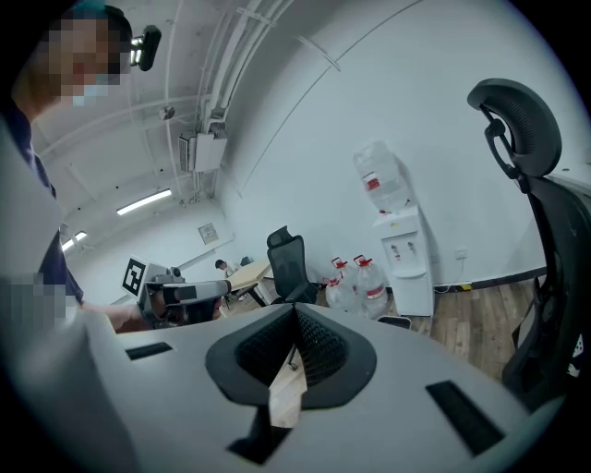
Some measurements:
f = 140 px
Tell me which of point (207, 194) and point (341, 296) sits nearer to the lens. Point (341, 296).
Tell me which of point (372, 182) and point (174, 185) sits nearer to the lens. Point (372, 182).
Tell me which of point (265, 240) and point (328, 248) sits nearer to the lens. Point (328, 248).
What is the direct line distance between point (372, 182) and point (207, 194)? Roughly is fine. About 4.4m.
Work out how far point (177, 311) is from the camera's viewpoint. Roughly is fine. About 0.2m.
